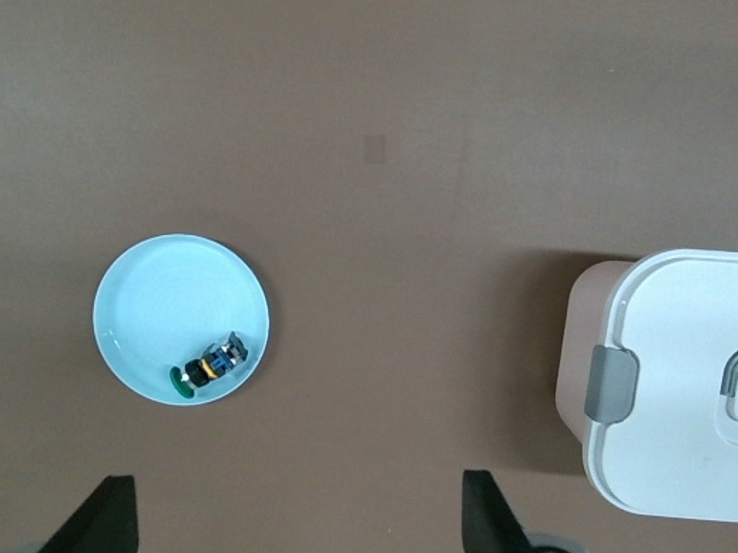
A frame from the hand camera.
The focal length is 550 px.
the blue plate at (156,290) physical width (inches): 7.4
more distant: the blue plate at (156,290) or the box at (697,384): blue plate
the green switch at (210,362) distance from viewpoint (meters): 0.569
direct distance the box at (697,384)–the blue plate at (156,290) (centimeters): 51.8
